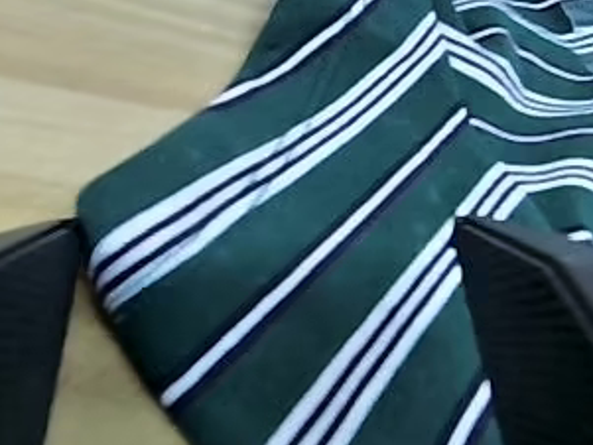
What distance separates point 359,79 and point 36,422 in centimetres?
10.8

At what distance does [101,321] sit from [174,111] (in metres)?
0.05

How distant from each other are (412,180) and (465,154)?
2.1 cm

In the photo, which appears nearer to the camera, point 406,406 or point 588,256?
point 588,256

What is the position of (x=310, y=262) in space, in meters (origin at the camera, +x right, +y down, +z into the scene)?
(0.002, 0.008, 0.117)

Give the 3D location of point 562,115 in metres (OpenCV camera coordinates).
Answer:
(0.077, -0.032, 0.187)

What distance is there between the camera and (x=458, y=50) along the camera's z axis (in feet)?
0.57

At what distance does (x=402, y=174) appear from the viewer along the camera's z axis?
0.455ft

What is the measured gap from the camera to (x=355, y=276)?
117 mm

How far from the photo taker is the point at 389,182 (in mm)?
136

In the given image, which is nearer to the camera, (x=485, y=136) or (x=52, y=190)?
(x=52, y=190)

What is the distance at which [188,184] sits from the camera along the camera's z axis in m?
0.11

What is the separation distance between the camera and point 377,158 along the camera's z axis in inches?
5.43

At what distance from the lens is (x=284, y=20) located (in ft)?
0.50

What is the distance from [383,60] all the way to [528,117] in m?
0.05

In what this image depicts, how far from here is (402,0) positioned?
167mm

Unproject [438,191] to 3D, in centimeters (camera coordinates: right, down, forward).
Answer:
(3.2, -0.7, 14.1)

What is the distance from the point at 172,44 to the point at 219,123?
0.03 metres

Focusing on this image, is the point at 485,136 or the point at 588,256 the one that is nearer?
the point at 588,256

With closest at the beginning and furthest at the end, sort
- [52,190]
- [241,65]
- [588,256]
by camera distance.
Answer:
[588,256]
[52,190]
[241,65]

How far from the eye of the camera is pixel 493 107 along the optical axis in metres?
0.17

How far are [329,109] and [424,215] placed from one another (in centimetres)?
3.3

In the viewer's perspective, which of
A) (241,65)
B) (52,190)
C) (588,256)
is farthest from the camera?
(241,65)
